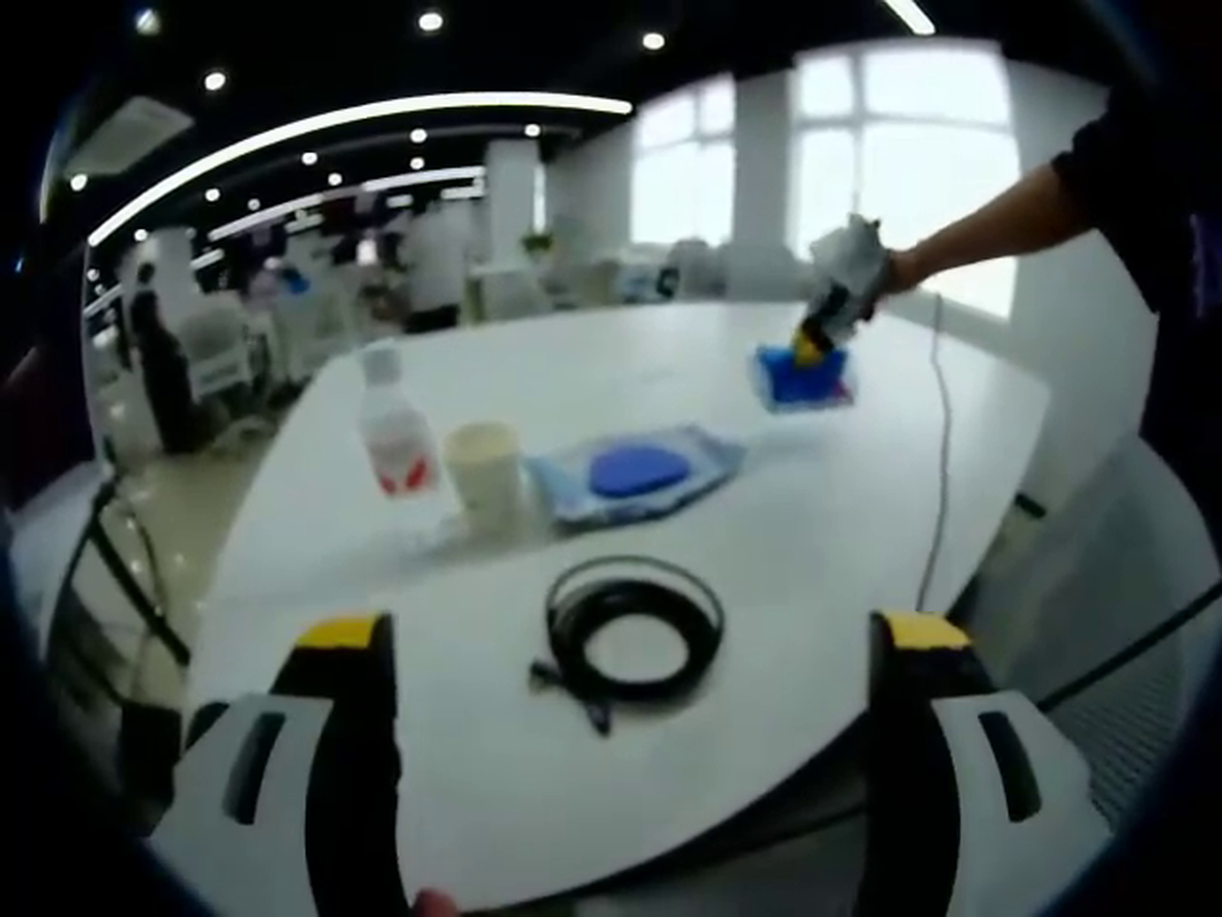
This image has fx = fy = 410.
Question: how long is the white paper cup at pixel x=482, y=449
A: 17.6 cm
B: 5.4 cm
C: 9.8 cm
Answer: C: 9.8 cm

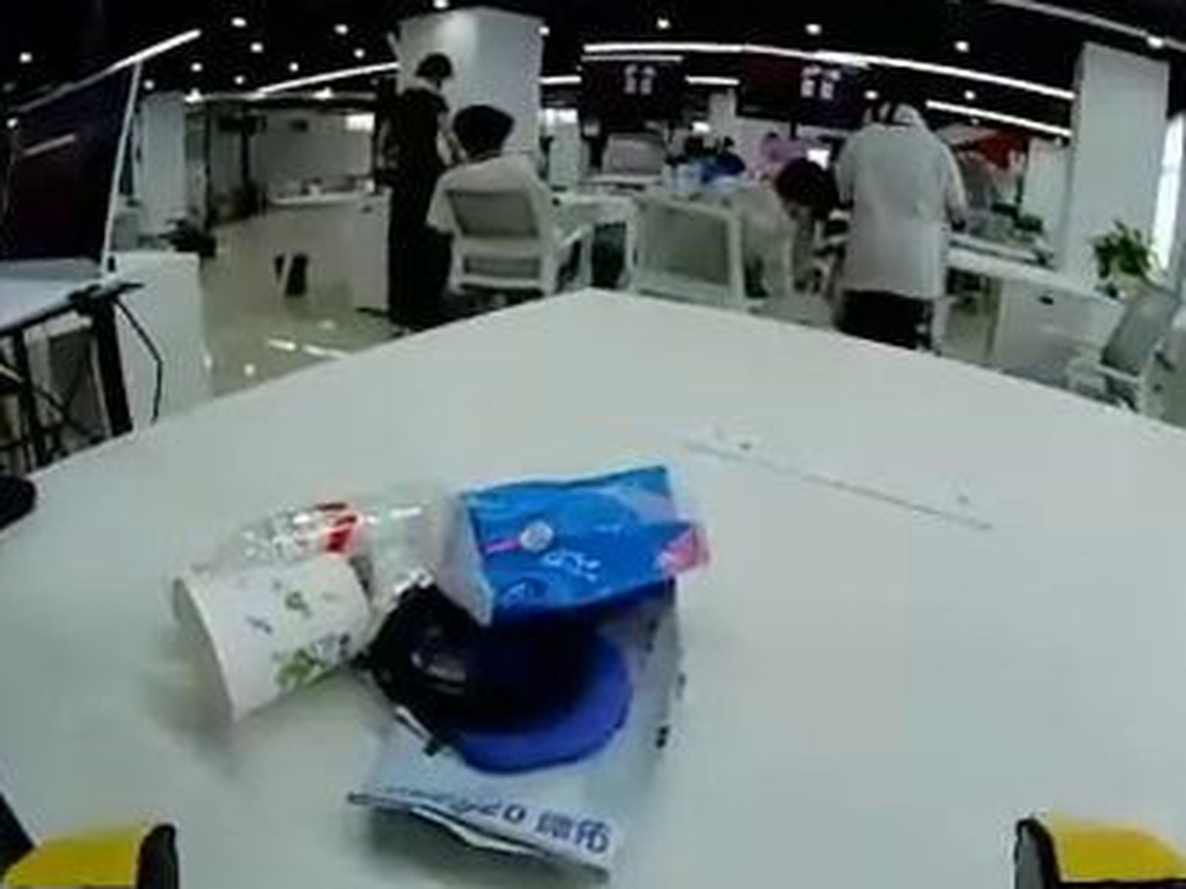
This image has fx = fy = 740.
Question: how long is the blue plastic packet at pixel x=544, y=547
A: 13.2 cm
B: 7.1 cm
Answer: A: 13.2 cm

